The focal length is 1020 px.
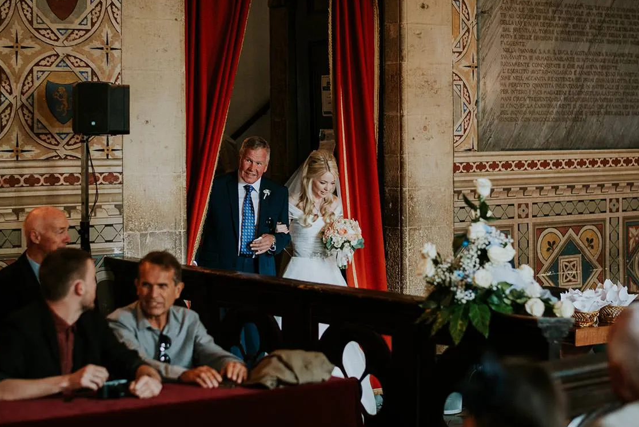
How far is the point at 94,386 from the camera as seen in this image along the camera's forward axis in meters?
3.51

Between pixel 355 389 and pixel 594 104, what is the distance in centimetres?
546

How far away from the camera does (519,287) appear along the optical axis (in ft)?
13.8

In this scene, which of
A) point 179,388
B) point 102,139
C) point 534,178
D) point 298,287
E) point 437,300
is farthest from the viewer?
point 534,178

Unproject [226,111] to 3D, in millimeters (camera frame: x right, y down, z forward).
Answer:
(-635, -699, 6951)

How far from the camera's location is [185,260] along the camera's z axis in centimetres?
679

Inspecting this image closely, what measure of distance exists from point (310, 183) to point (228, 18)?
1.28 m

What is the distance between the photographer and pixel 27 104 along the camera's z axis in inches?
245

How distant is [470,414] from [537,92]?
650 cm

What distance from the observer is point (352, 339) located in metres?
4.88

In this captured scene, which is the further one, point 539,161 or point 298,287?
point 539,161

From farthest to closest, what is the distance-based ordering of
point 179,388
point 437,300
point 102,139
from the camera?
point 102,139, point 437,300, point 179,388

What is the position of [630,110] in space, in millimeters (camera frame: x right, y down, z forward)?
(2678, -887, 8758)

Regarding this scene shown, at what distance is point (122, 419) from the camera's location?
3289mm

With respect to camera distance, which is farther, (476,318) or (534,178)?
(534,178)

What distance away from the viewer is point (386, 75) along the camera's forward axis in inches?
303

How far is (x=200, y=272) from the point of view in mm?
5738

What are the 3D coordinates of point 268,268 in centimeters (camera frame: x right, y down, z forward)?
(-34, 37, 684)

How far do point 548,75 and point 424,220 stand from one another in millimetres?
1729

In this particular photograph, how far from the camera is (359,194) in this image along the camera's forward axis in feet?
24.9

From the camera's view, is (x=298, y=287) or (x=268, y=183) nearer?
(x=298, y=287)

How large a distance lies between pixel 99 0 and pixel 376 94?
2.23 metres

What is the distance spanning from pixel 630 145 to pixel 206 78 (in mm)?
3933
